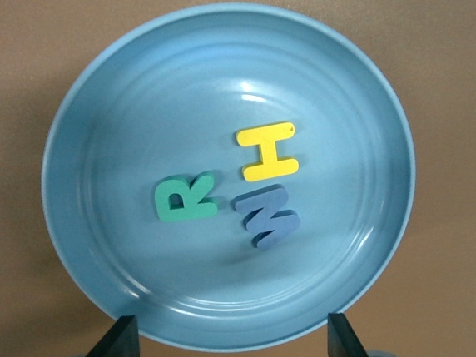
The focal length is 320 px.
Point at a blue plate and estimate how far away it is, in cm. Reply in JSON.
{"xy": [157, 108], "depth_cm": 16.7}
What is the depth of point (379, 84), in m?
0.158
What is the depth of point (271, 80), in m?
0.169
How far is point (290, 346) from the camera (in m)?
0.251
